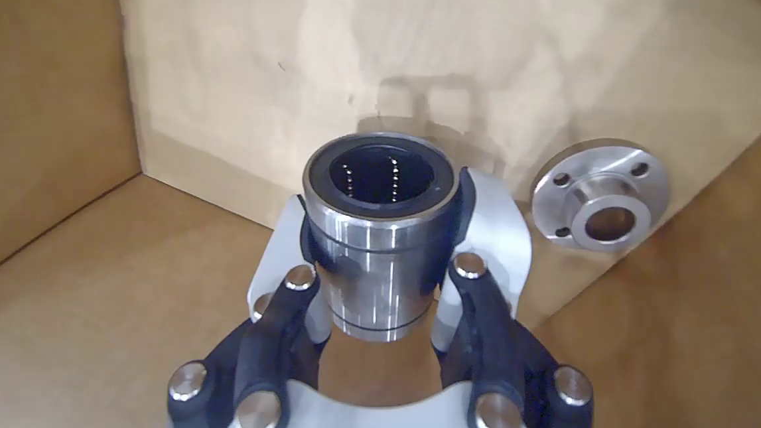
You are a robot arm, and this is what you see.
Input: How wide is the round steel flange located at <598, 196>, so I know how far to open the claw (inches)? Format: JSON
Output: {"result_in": 2.3}
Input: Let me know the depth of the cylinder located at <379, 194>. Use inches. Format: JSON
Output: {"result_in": 4.9}
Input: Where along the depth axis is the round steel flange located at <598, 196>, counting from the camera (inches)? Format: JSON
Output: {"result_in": 5.0}
